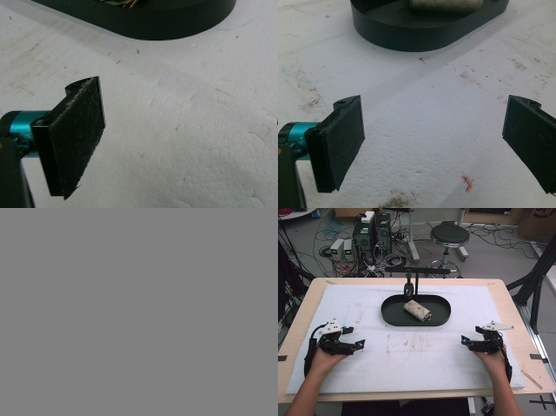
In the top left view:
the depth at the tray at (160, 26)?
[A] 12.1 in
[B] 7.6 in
[B]
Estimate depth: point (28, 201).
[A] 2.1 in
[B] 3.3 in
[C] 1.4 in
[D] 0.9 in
[A]
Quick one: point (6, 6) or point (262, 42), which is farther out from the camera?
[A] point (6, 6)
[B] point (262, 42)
[A]
